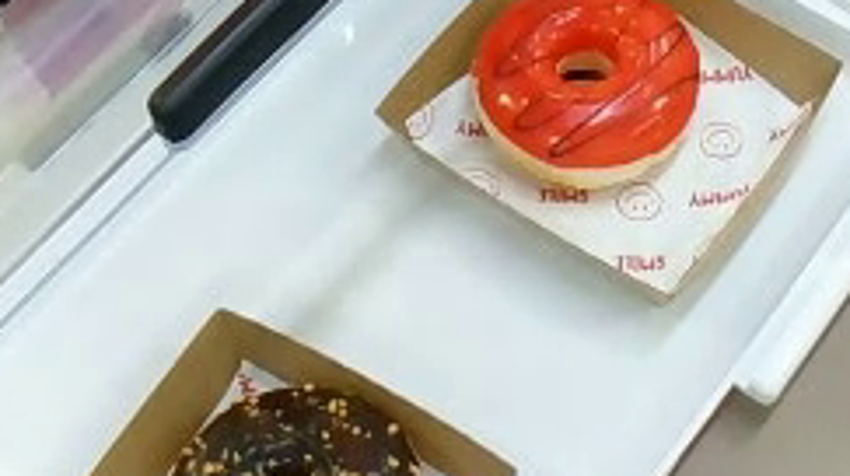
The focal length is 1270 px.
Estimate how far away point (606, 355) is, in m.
0.468
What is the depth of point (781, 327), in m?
0.446
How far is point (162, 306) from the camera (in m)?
0.496
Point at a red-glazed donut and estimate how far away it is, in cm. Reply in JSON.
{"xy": [589, 64], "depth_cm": 51.1}
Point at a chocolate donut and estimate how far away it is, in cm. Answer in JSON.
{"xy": [309, 439], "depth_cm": 42.4}
